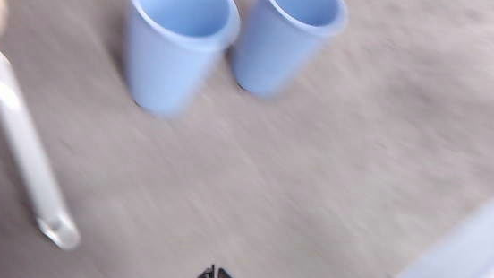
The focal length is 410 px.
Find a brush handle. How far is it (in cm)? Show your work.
Position in the image: (55, 222)
Edge pixels: (12, 150), (40, 139)
Size in the image = sqrt((40 - 12)^2 + (150 - 139)^2) = 30 px
Real size: about 2.3 cm
Depth = focal length * real size / size in the image = 410 * 2.3 / 30 = 31.4 cm
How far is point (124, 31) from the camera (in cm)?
42.1
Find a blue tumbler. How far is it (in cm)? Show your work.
Position in the image: (262, 65)
Edge pixels: (254, 3), (309, 59)
Size in the image = sqrt((309 - 254)^2 + (59 - 3)^2) = 78 px
Real size: about 7.1 cm
Depth = focal length * real size / size in the image = 410 * 7.1 / 78 = 37.3 cm
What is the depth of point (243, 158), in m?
0.41
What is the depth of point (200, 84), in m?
0.43
